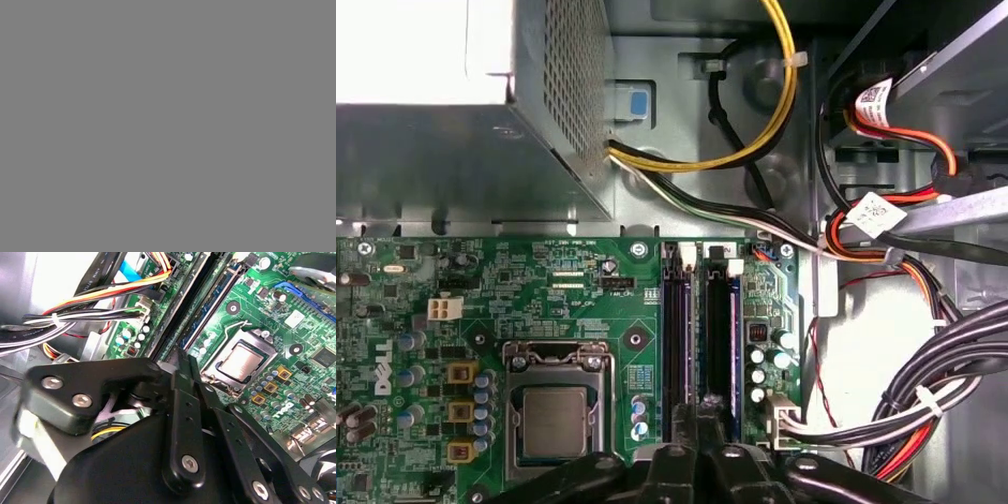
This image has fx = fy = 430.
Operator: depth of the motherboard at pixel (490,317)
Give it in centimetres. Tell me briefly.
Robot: Looks like 20.5 cm.
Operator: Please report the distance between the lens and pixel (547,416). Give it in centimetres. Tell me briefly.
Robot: Somewhere near 19.7 cm.
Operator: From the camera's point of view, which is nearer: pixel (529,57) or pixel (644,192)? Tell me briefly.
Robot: Pixel (529,57), it seems.
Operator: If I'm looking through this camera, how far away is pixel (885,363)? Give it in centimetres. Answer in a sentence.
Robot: It's about 22.6 cm away.
